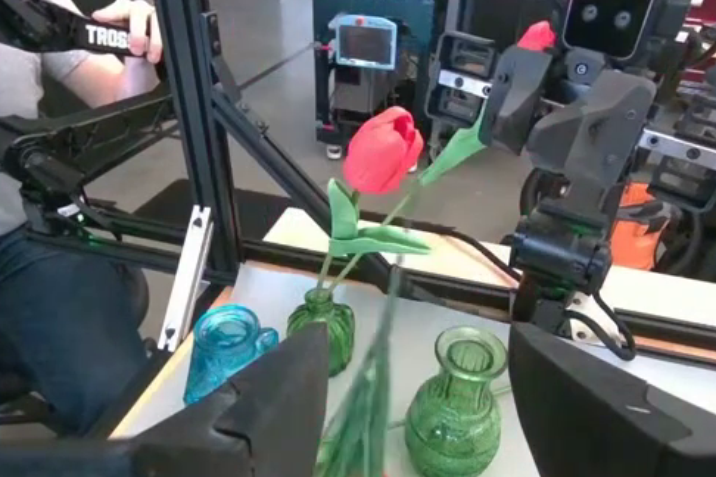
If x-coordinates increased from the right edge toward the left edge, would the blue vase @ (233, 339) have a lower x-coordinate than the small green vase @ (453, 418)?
No
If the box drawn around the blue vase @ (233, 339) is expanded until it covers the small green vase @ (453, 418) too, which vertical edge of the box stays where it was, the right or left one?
Left
